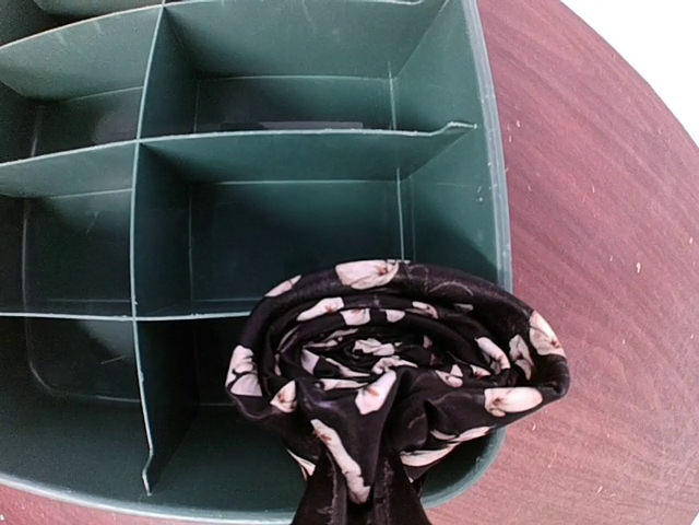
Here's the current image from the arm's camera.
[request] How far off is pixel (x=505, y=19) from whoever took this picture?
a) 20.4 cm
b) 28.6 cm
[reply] a
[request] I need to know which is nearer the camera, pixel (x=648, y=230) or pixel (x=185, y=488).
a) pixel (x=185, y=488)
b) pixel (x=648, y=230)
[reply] a
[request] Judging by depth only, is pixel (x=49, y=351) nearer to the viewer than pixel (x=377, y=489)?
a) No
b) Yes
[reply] a
